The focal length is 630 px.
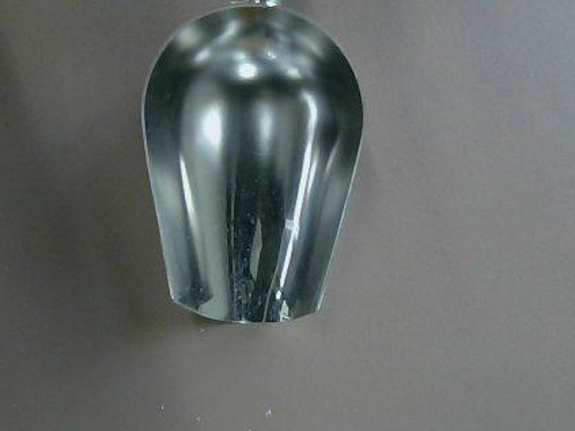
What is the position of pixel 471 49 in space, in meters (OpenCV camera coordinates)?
(0.094, -0.085, 0.321)

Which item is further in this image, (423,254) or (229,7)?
(423,254)

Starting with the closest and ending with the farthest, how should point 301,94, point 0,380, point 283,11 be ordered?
point 283,11, point 301,94, point 0,380

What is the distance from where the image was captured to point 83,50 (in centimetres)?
32.0

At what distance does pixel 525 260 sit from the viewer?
319mm

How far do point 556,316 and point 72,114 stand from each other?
0.266 meters

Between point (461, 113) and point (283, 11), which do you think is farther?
point (461, 113)

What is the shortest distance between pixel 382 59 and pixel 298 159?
74 millimetres

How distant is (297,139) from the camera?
0.957 feet

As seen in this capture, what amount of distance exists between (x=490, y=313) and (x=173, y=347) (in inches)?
6.42

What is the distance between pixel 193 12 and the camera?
1.054 feet

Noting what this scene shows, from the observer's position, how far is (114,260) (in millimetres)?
319

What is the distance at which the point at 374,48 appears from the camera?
0.321 m

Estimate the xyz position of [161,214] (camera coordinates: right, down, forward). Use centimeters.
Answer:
(-5.6, 0.0, 28.6)

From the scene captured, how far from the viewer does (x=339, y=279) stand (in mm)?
319

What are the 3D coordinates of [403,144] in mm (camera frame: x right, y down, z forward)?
(59, -36, 320)

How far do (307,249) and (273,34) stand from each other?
9.7 cm

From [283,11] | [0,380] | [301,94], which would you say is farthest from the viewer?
[0,380]

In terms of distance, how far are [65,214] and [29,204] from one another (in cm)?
1.8

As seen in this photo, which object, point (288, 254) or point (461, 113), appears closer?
point (288, 254)

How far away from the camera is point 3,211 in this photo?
318mm

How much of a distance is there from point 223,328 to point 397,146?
0.128m

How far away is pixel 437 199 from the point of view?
1.048 ft
